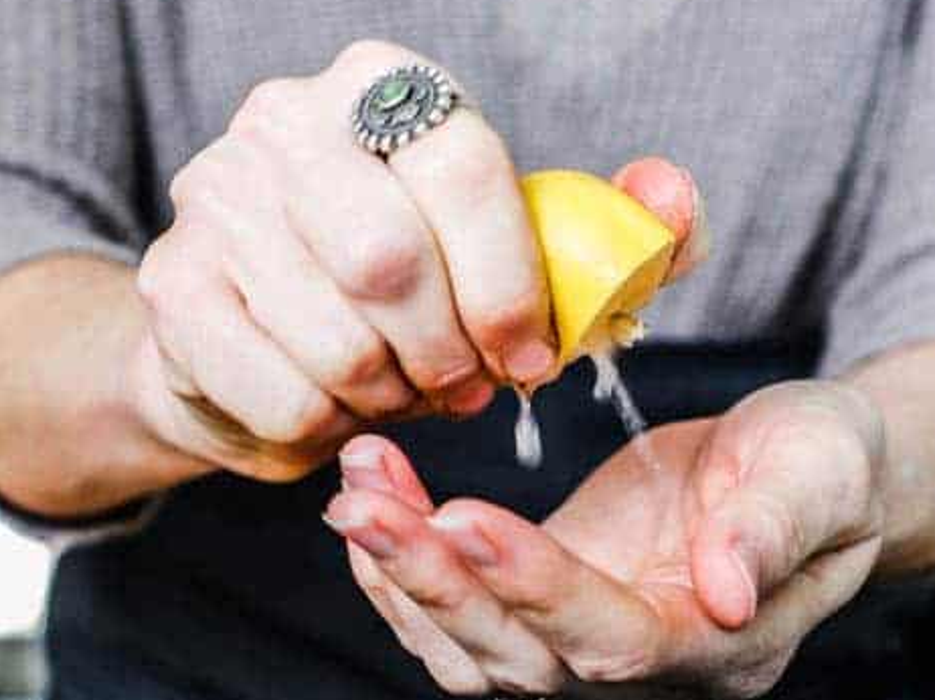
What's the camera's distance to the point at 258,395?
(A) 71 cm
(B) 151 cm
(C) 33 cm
A
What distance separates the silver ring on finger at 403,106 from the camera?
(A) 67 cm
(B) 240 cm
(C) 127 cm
A
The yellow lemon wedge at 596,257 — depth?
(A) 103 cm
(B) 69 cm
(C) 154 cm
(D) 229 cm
B
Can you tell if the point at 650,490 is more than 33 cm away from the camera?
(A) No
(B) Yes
B
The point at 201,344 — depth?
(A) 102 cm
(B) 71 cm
B
